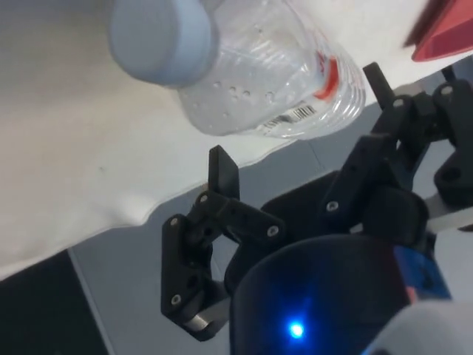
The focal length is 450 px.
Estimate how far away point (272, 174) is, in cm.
120.6
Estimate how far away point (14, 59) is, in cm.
18.5
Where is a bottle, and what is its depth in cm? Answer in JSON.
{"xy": [259, 82], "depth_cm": 17.9}
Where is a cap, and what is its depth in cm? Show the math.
Pixel: (163, 38)
Opposite edges: (109, 43), (217, 43)
Apparent size = 217 - 109 = 108 px
Real size ~ 3.7 cm
Distance = focal length * real size / apparent size = 450 * 3.7 / 108 = 15.4 cm
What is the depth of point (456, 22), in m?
0.418
